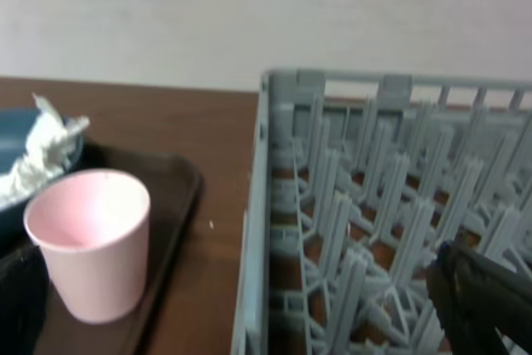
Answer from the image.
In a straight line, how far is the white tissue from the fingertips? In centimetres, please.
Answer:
33.7 centimeters
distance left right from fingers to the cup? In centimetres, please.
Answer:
10.7 centimeters left
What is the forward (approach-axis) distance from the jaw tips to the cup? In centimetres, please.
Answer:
16.1 centimeters
